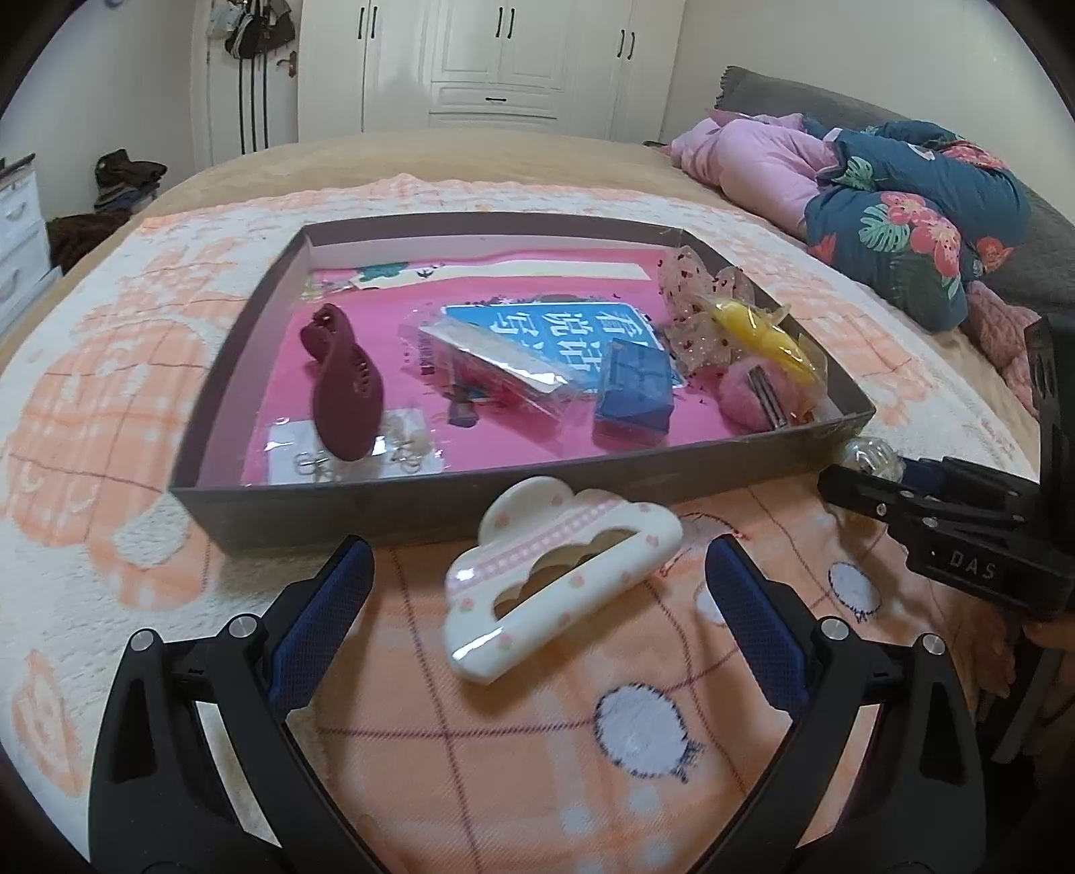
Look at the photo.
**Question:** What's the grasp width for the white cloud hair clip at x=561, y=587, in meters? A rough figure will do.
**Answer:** 0.04 m

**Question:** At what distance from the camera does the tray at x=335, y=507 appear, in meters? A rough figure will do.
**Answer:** 0.10 m

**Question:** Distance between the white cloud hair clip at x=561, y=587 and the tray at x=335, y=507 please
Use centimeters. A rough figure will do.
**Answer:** 6 cm

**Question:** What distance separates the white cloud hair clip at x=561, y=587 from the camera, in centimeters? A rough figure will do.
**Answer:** 10 cm

